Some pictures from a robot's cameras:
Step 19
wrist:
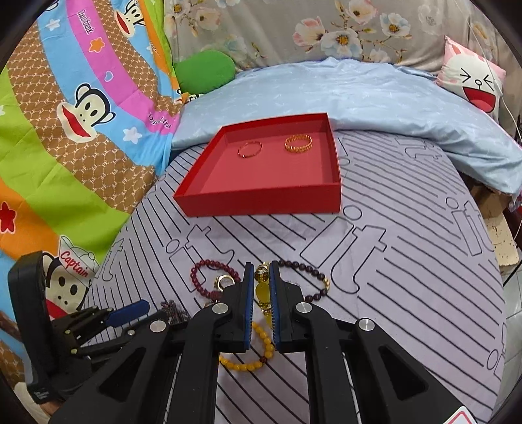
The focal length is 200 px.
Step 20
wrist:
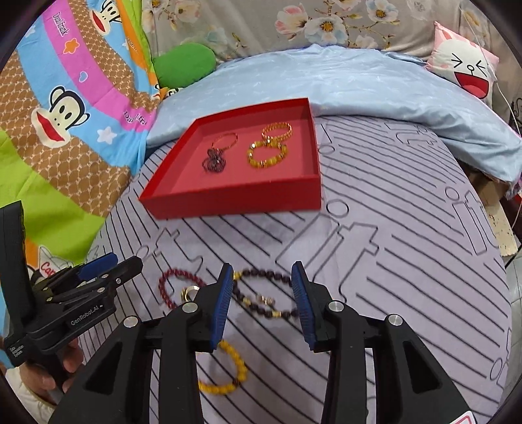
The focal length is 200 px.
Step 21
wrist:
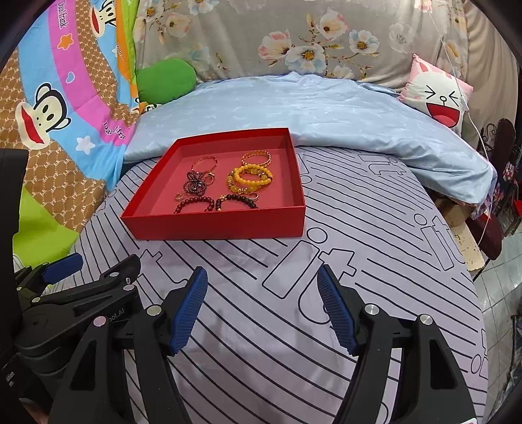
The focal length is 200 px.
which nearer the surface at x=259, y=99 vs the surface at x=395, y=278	the surface at x=395, y=278
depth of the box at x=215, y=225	22.5 cm
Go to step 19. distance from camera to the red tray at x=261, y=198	25.4 cm
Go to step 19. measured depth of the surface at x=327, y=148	34.8 cm
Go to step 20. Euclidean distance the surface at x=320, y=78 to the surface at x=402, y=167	37.0 cm
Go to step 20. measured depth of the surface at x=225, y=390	12.5 cm
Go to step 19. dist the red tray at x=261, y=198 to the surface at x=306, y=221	6.4 cm
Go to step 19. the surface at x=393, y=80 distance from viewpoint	53.3 cm
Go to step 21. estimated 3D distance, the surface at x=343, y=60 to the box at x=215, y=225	112.3 cm
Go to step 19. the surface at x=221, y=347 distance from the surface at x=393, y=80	93.6 cm
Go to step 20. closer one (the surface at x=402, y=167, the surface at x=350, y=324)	the surface at x=350, y=324
